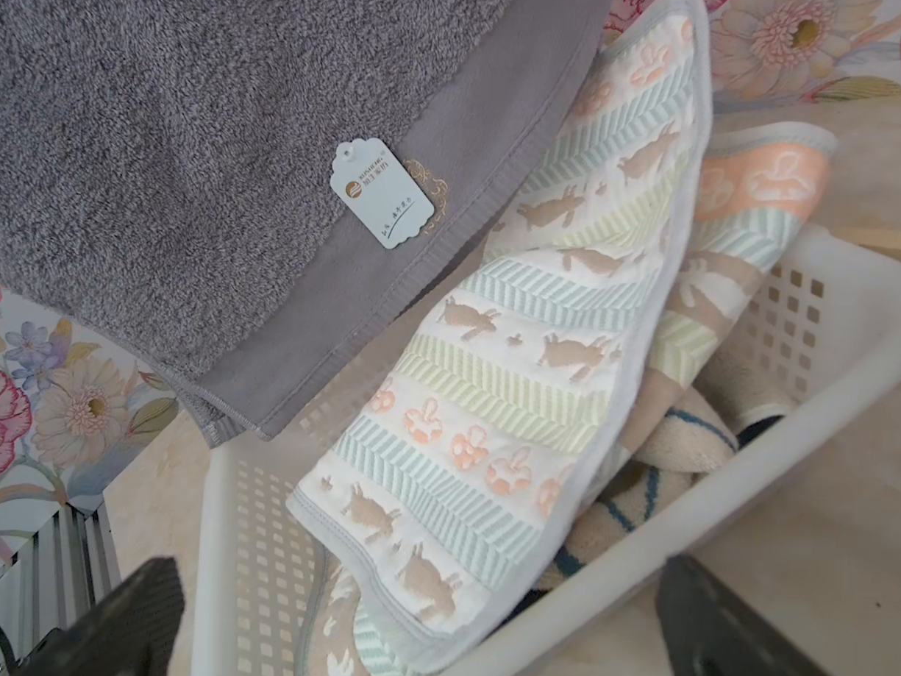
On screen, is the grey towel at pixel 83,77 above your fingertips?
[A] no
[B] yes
[B]
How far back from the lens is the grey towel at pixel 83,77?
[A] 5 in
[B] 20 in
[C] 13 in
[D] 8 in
[D]
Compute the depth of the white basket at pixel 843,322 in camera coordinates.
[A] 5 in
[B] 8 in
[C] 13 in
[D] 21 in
[B]
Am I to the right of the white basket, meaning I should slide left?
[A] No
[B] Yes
[A]
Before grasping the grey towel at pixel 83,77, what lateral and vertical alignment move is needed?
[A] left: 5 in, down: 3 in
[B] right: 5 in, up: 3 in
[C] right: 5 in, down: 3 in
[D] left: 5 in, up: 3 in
[D]
